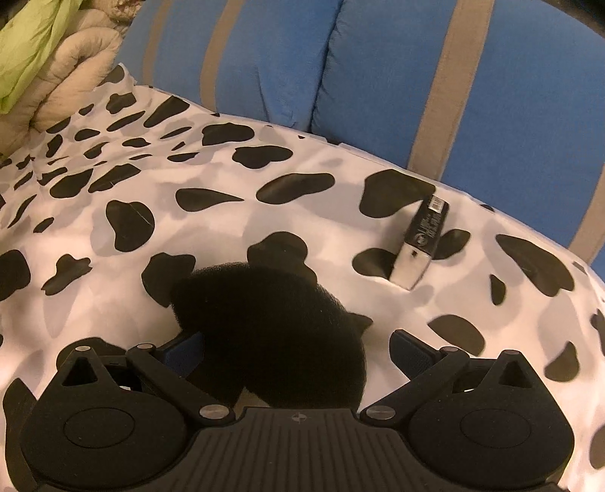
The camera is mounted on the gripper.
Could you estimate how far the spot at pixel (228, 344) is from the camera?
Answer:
12.5 centimetres
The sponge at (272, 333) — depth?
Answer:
12.1 centimetres
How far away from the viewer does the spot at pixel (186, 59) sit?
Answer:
40.9 centimetres
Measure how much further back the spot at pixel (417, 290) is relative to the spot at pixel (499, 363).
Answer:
15.0 centimetres
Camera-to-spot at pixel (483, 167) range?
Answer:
25.1 centimetres
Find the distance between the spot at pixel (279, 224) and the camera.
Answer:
26.3 centimetres
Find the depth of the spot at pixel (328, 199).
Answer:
29.2 centimetres
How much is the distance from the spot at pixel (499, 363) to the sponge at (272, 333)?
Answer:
9.1 centimetres
